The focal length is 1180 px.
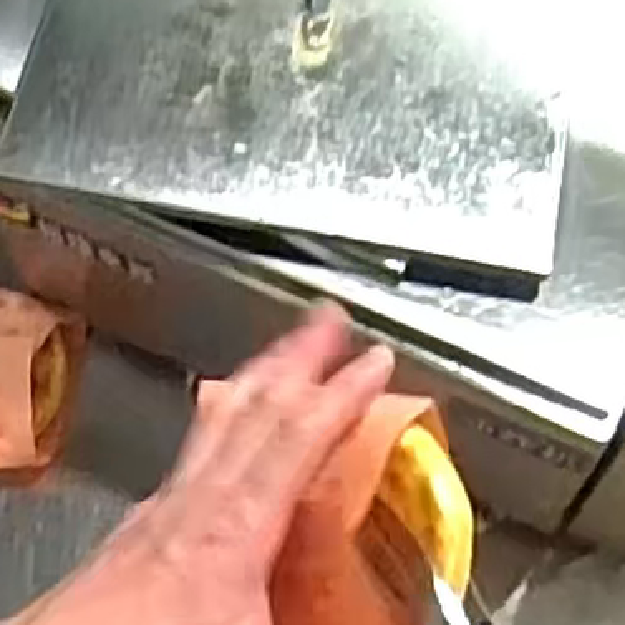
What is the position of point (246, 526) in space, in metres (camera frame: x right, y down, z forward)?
(-0.024, 0.078, 0.436)

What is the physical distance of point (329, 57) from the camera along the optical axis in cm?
57.6

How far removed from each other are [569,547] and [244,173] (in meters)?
0.302

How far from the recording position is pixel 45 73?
568 millimetres

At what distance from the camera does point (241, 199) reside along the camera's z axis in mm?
553

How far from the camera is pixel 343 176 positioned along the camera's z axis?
0.557 m

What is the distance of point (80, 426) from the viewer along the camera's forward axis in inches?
28.81

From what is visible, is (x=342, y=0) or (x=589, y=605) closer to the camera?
(x=342, y=0)

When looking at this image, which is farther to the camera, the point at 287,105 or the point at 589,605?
the point at 589,605

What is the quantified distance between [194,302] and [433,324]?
219 millimetres

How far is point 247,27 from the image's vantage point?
580 mm

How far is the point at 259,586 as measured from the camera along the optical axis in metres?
0.439

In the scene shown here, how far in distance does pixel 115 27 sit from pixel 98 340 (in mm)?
242

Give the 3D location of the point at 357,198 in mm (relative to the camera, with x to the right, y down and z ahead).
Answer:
(21, -54, 553)

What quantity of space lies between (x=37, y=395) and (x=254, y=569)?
1.009 ft

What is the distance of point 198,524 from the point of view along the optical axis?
1.417 ft

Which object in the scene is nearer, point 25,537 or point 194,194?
point 194,194

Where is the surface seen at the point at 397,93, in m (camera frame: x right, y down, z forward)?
(0.041, -0.106, 0.570)

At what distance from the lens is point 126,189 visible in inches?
21.77

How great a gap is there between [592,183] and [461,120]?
0.233 feet

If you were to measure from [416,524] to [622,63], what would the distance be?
27.4 centimetres
